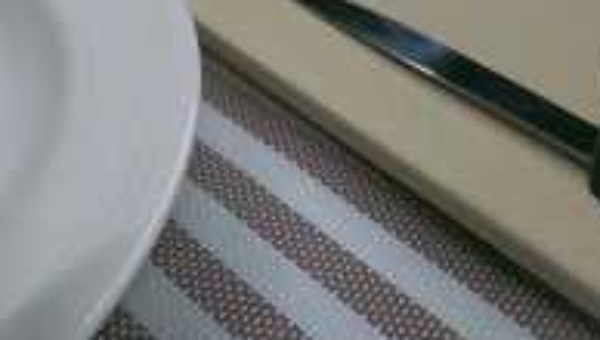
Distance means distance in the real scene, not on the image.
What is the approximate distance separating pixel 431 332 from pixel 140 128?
0.073 meters

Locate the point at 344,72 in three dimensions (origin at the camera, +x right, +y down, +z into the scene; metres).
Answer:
(0.013, -0.028, 0.195)

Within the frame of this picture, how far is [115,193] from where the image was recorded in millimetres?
122

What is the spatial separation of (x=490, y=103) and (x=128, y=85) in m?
0.101

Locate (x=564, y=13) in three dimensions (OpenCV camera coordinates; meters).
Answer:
(0.088, -0.053, 0.230)

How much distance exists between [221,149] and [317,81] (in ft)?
0.119

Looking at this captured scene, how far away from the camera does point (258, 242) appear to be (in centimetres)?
15.5

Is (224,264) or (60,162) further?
(224,264)

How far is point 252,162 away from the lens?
172mm

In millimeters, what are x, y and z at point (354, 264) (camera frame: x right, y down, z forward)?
(12, 21, 155)

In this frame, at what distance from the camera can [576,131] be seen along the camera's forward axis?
18.6 cm

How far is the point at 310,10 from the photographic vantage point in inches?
8.39

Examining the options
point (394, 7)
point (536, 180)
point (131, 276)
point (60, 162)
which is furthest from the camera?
point (394, 7)

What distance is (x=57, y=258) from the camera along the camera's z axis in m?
0.114

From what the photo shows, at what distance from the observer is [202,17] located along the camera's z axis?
0.624 feet

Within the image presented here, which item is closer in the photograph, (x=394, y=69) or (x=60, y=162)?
(x=60, y=162)

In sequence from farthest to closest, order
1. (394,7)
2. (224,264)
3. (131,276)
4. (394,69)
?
1. (394,7)
2. (394,69)
3. (224,264)
4. (131,276)

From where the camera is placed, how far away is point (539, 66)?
0.208m

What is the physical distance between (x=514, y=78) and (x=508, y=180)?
4.2cm

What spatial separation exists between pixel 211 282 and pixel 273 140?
4.6cm

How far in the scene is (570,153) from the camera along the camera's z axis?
0.602ft

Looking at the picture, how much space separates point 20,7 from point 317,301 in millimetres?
106

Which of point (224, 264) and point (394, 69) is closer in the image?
point (224, 264)
